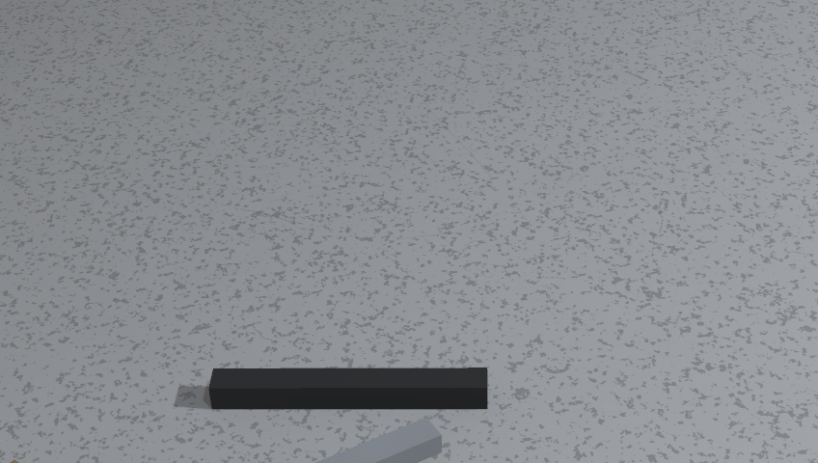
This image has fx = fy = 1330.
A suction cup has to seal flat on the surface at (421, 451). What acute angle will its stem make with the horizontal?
0°.
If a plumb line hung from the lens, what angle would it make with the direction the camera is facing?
55°.
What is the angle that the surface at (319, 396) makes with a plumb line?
0°.
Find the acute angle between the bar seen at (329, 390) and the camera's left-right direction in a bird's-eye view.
2°.
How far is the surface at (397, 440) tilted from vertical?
90°.
